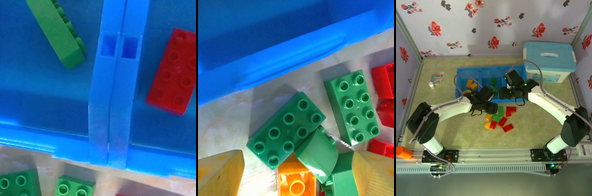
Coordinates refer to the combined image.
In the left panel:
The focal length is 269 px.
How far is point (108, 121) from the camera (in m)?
0.144
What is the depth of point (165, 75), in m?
0.215
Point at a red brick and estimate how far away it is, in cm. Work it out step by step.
Pixel: (180, 70)
Edges: (164, 109), (193, 33)
Apparent size = √((193 − 164)² + (109 − 33)²) = 81 px
Physical size ≈ 6.5 cm
Depth = focal length × physical size ÷ apparent size = 269 × 6.5 ÷ 81 = 21.6 cm
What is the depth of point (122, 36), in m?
0.135
